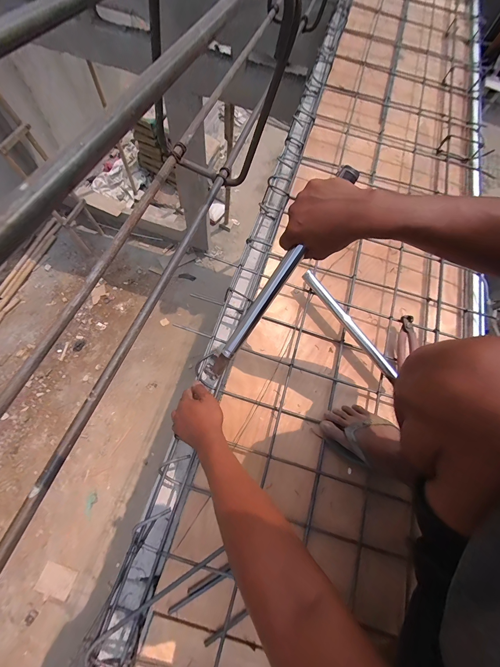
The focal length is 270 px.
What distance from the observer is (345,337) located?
69.2 centimetres

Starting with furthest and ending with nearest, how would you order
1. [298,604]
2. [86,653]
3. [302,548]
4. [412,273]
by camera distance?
[412,273] > [86,653] > [302,548] > [298,604]

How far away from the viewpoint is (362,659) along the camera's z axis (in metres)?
0.20

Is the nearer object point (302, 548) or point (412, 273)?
point (302, 548)

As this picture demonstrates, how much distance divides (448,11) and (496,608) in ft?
7.99

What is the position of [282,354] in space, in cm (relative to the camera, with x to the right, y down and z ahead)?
(7.9, 5.2, 66.7)

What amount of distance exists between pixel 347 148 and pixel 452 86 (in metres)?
0.62

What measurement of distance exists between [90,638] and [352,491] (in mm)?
509

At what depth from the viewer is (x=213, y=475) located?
1.218 ft

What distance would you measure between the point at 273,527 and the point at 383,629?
41.3cm

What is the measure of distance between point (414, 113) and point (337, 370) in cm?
110.4

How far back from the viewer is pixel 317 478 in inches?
21.85

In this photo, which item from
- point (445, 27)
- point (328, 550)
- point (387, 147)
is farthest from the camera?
point (445, 27)

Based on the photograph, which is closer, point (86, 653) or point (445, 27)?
point (86, 653)

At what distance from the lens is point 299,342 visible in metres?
0.68

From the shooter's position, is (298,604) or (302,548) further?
(302,548)

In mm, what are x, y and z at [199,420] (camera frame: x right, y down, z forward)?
(-85, 146, 461)

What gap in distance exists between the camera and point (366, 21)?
1.41m

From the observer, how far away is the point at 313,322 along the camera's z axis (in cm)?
70.4

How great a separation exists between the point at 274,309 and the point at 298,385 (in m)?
0.20

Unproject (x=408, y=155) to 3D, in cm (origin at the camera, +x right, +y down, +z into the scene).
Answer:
(53.5, -60.2, 92.2)

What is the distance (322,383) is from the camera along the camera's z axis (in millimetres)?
643

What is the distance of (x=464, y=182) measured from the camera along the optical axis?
926 mm
